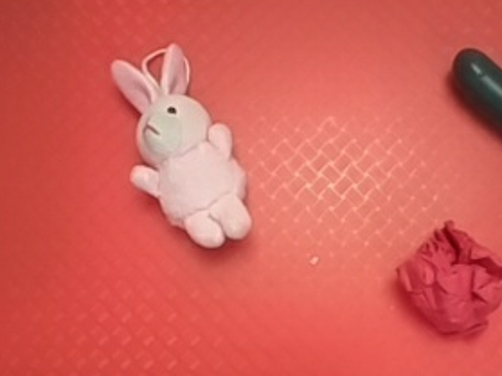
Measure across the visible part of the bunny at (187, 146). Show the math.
True size ≈ 4.1 cm
Opposite edges: (145, 161), (229, 133)
Apparent size = √((229 − 145)² + (161 − 133)²) = 89 px
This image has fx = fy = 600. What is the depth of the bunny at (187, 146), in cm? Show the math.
Distance = focal length × true size / apparent size = 600 × 4.1 / 89 = 27.6 cm
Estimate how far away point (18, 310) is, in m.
0.296
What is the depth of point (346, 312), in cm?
29.8
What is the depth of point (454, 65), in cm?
29.8
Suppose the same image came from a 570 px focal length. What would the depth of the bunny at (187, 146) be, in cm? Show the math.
Distance = focal length × true size / apparent size = 570 × 4.1 / 89 = 26.3 cm
